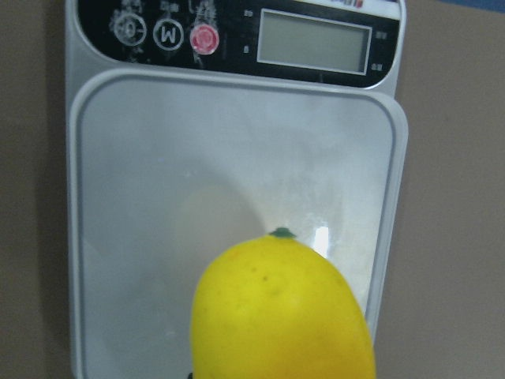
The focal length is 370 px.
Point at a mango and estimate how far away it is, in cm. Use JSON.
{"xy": [284, 317], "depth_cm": 11.9}
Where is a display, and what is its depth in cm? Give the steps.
Pixel: (313, 39)
Edge pixels: (310, 69), (317, 18)
Size in pixels = √((317 − 310)² + (69 − 18)²) = 51 px
True size ≈ 2.1 cm
Depth = focal length × true size / size in pixels = 370 × 2.1 / 51 = 15.2 cm
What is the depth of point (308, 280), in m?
0.128
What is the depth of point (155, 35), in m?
0.140
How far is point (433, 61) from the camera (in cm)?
19.2
